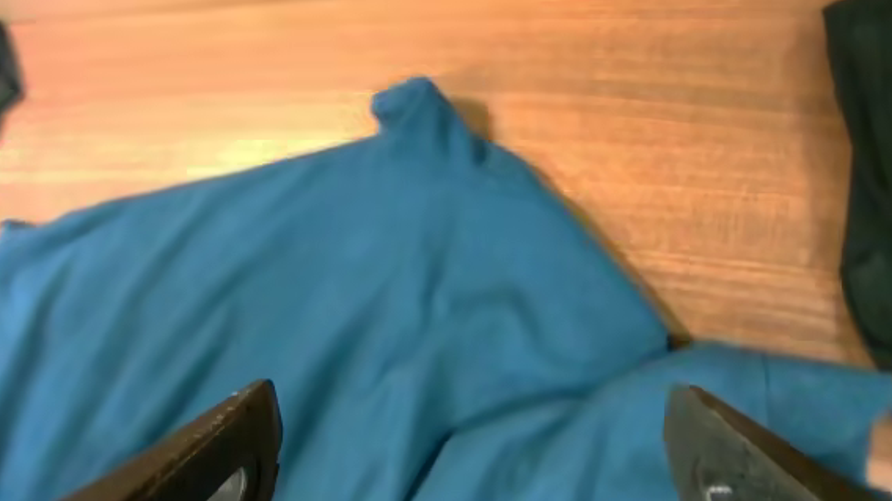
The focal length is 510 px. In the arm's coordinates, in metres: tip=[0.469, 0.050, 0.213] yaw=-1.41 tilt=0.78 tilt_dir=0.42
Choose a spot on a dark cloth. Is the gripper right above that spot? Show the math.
Dark cloth: at (888, 253)
Where the gripper would land: (575, 395)
Gap right in the image ≈ 0.162 m
Gap up in the image ≈ 0.069 m
Image right, in the arm's axes = (cos(yaw), sin(yaw)) = (cos(-1.41), sin(-1.41)) = (0.160, -0.987)
Image up, in the arm's axes = (-sin(yaw), cos(yaw)) = (0.987, 0.160)
Move = gap right × image right + gap up × image up = 0.162 × (0.160, -0.987) + 0.069 × (0.987, 0.160) = (0.094, -0.149) m
Target = tip + move = (0.469, 0.050) + (0.094, -0.149) = (0.563, -0.099) m
Length of the move = √(0.094² + (-0.149)²) = 0.176 m
Lined up (within 0.02 m)? 0.176 ≥ 0.02, so no
